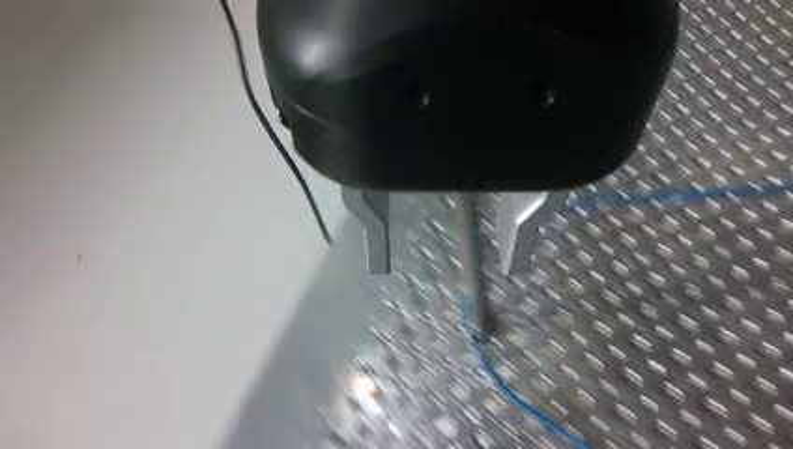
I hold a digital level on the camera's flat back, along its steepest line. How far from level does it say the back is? 34°
